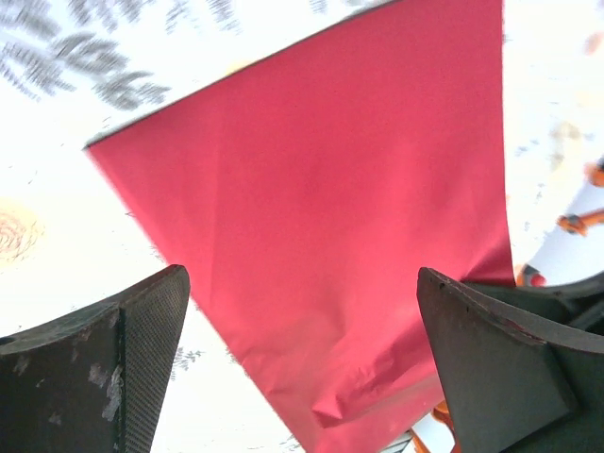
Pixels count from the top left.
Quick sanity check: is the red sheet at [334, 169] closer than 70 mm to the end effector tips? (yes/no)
no

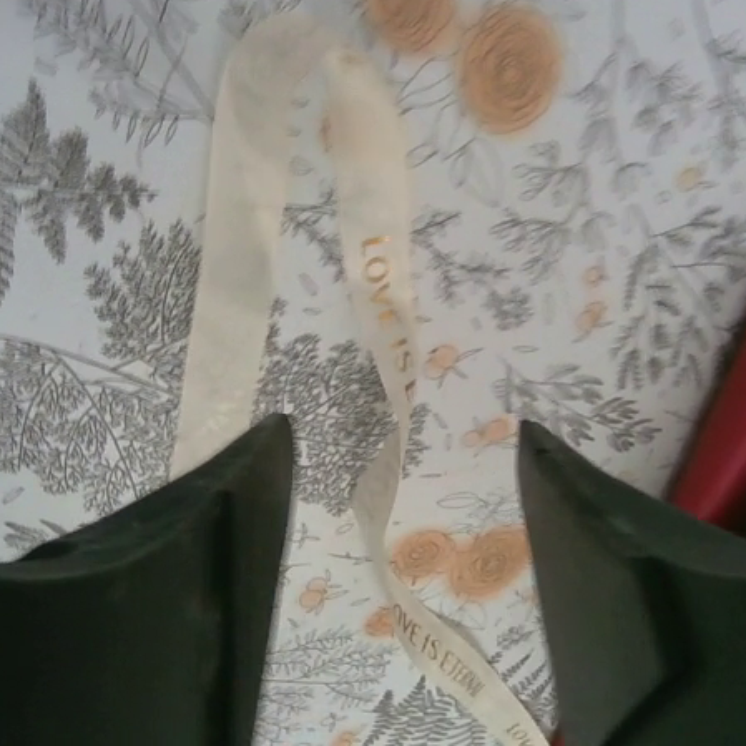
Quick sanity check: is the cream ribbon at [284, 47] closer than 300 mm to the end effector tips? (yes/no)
yes

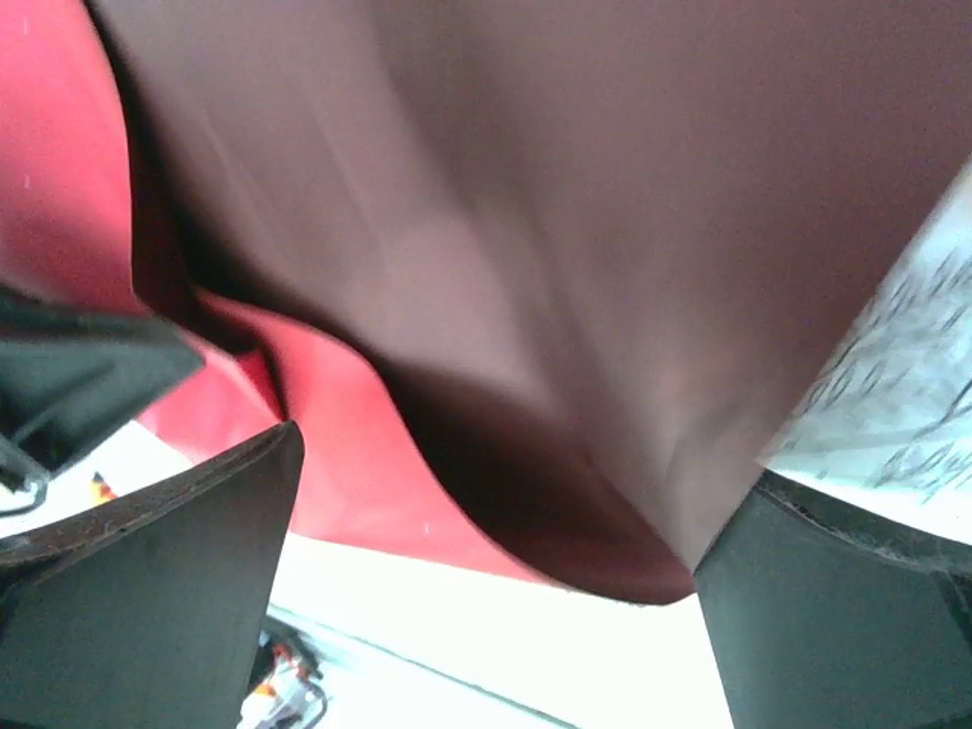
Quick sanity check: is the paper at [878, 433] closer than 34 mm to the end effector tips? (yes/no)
no

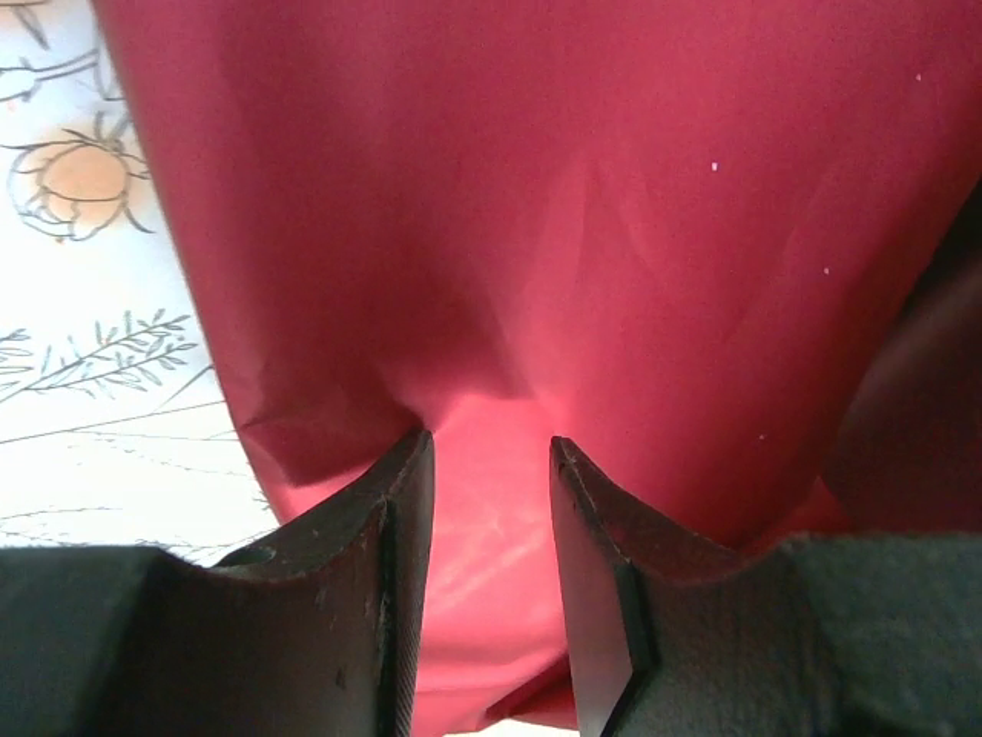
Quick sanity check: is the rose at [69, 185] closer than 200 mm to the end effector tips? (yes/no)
yes

